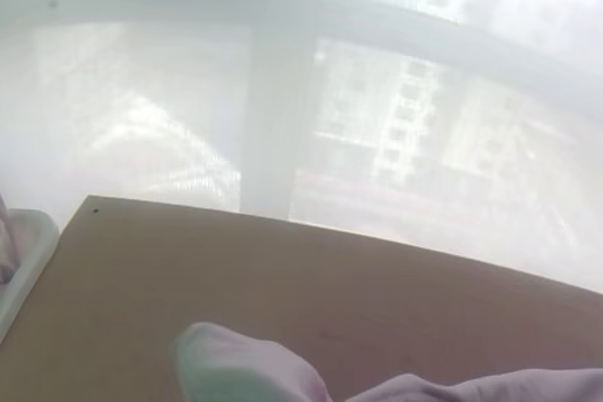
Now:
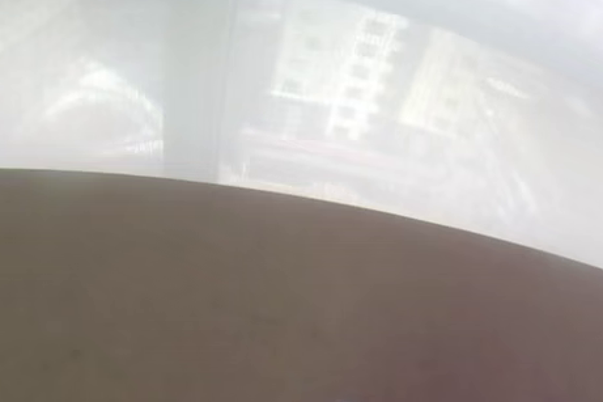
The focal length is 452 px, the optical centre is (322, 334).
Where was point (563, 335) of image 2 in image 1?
out of view
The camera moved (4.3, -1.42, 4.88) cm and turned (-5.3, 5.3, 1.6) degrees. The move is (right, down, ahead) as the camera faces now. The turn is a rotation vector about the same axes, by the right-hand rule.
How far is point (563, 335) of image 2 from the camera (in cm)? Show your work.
Match in image 1: out of view, so can't triangulate
Depth ≈ 39.8 cm
